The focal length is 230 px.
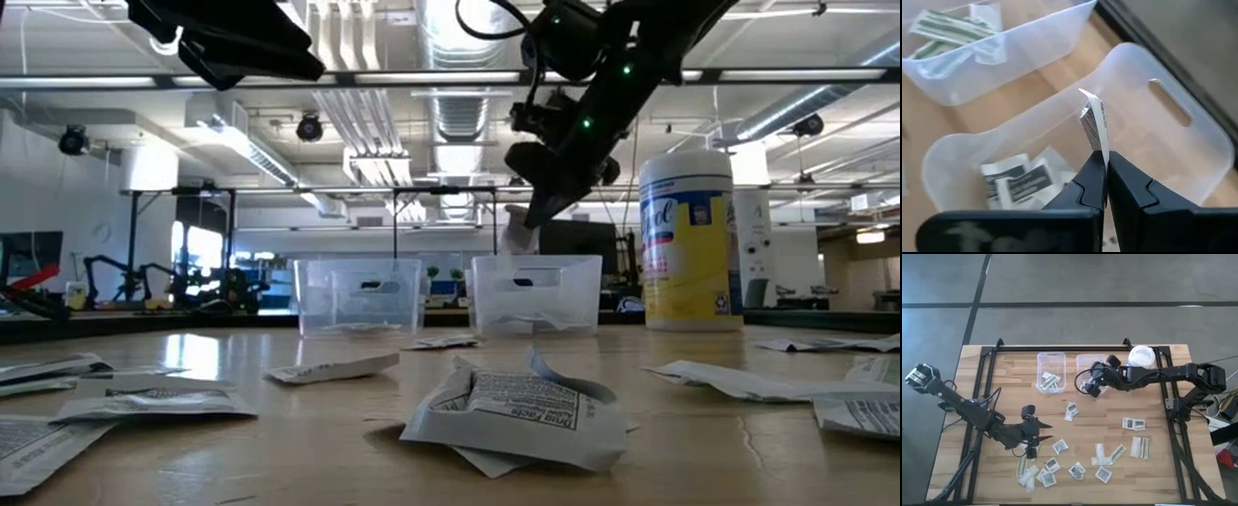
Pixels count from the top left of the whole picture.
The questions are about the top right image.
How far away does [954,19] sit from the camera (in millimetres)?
265

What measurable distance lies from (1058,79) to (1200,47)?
6.146 feet

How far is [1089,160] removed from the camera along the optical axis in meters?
0.093

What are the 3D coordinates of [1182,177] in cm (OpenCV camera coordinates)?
(12.6, 5.8, 24.6)

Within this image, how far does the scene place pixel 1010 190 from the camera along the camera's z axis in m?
0.199

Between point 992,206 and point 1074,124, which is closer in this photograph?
point 992,206

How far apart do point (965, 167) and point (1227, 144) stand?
22.8cm

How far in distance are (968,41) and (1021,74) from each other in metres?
0.066

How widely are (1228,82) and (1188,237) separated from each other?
2003 millimetres

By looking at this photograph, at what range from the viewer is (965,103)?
23.9 cm

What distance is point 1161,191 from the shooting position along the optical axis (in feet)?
0.216

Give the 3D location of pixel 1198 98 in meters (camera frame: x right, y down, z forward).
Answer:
(0.166, -0.036, 0.280)

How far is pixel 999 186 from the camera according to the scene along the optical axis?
198mm

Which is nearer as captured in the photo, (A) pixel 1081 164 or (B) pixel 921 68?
(B) pixel 921 68

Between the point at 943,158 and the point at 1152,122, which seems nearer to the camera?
the point at 943,158

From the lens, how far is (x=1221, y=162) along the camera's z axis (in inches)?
6.95

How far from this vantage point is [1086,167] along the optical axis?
87 mm
